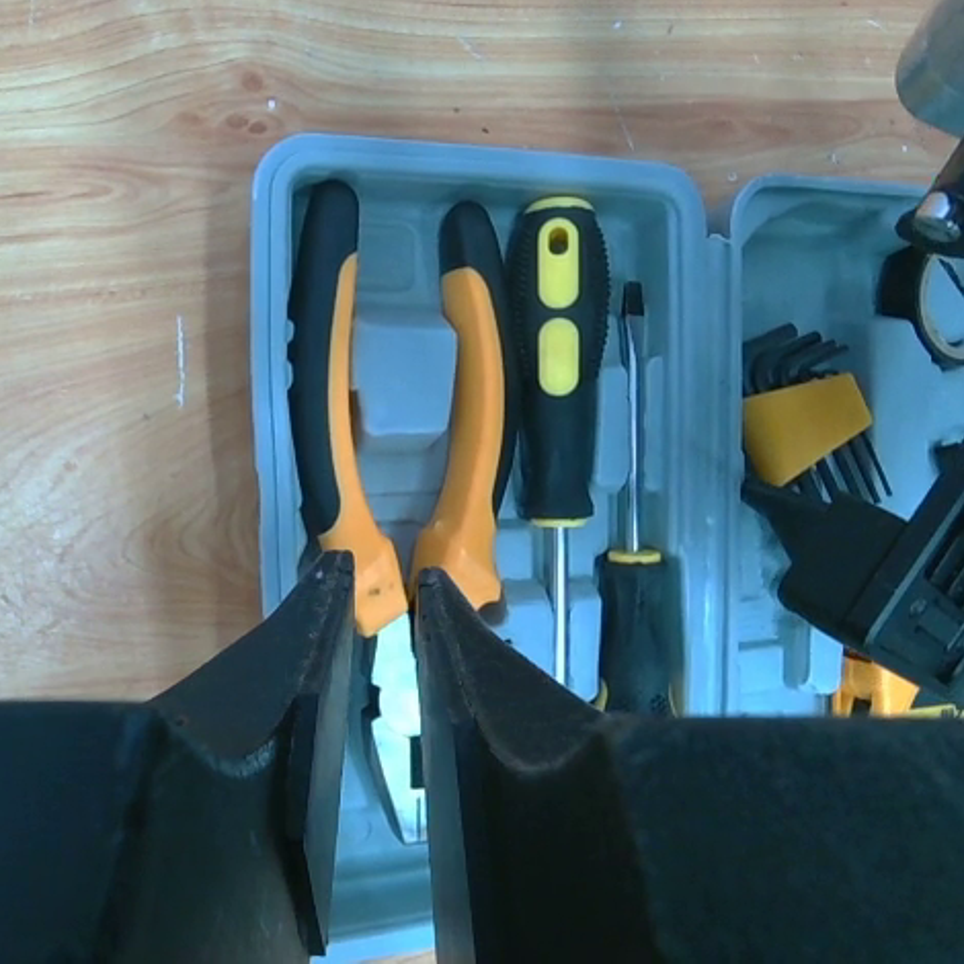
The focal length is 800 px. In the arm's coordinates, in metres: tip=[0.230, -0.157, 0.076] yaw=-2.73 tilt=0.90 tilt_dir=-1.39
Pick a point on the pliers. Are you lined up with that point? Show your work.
Pliers: pixel (458, 542)
Where the gripper would land if it went straight down: (336, 556)
Gap right in the image ≈ 0.030 m
Gap up in the image ≈ 0.003 m
Image right, in the arm's axes = (cos(yaw), sin(yaw)) = (cos(-2.73), sin(-2.73)) = (-0.916, -0.400)
Image up, in the arm's axes = (-sin(yaw), cos(yaw)) = (0.400, -0.916)
Move = gap right × image right + gap up × image up = 0.030 × (-0.916, -0.400) + 0.003 × (0.400, -0.916) = (-0.026, -0.015) m
Target = tip + move = (0.230, -0.157) + (-0.026, -0.015) = (0.204, -0.172) m
Distance to move = √((-0.026)² + (-0.015)²) = 0.030 m
Lined up (within 0.02 m)? 0.030 ≥ 0.02, so no
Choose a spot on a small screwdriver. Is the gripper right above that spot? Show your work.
Small screwdriver: pixel (634, 667)
Where the gripper would land if it went straight down: (336, 556)
Gap right in the image ≈ 0.082 m
Gap up in the image ≈ -0.030 m
Image right, in the arm's axes = (cos(yaw), sin(yaw)) = (cos(-2.73), sin(-2.73)) = (-0.916, -0.400)
Image up, in the arm's axes = (-sin(yaw), cos(yaw)) = (0.400, -0.916)
Move = gap right × image right + gap up × image up = 0.082 × (-0.916, -0.400) + (-0.030) × (0.400, -0.916) = (-0.087, -0.005) m
Target = tip + move = (0.230, -0.157) + (-0.087, -0.005) = (0.143, -0.162) m
Distance to move = √((-0.087)² + (-0.005)²) = 0.087 m
Lined up (within 0.02 m)? 0.087 ≥ 0.02, so no
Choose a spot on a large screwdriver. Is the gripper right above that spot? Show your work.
Large screwdriver: pixel (558, 255)
Where the gripper would land if it went straight down: (336, 556)
Gap right in the image ≈ 0.053 m
Gap up in the image ≈ 0.075 m
Image right, in the arm's axes = (cos(yaw), sin(yaw)) = (cos(-2.73), sin(-2.73)) = (-0.916, -0.400)
Image up, in the arm's axes = (-sin(yaw), cos(yaw)) = (0.400, -0.916)
Move = gap right × image right + gap up × image up = 0.053 × (-0.916, -0.400) + 0.075 × (0.400, -0.916) = (-0.019, -0.090) m
Target = tip + move = (0.230, -0.157) + (-0.019, -0.090) = (0.211, -0.247) m
Distance to move = √((-0.019)² + (-0.090)²) = 0.092 m
Lined up (within 0.02 m)? 0.092 ≥ 0.02, so no
